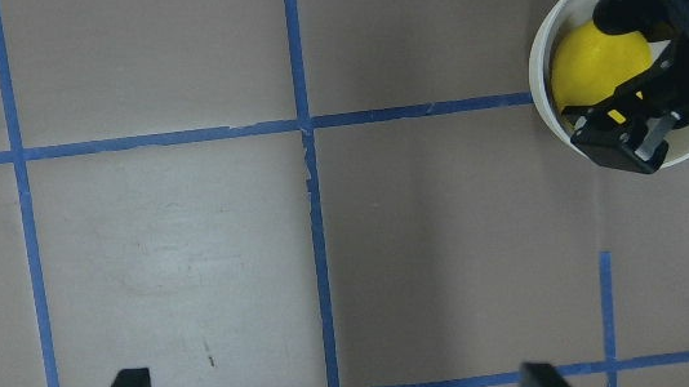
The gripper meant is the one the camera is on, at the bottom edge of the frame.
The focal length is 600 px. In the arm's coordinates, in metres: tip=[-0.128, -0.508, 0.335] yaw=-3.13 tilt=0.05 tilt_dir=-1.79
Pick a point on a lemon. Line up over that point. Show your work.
Lemon: at (592, 61)
Where the gripper would land: (298, 207)
Offset right in the image ≈ 0.216 m
Offset up in the image ≈ 0.111 m
Image right, in the arm's axes = (cos(yaw), sin(yaw)) = (cos(-3.13), sin(-3.13)) = (-1.000, -0.012)
Image up, in the arm's axes = (-sin(yaw), cos(yaw)) = (0.012, -1.000)
Move = offset right * image right + offset up * image up = 0.216 * (-1.000, -0.012) + 0.111 * (0.012, -1.000) = (-0.215, -0.114) m
New position = tip + move = (-0.128, -0.508) + (-0.215, -0.114) = (-0.343, -0.622) m
Distance to move = sqrt((-0.215)^2 + (-0.114)^2) = 0.243 m
Lined up before the move (within 0.02 m)? 0.243 >= 0.02, so no
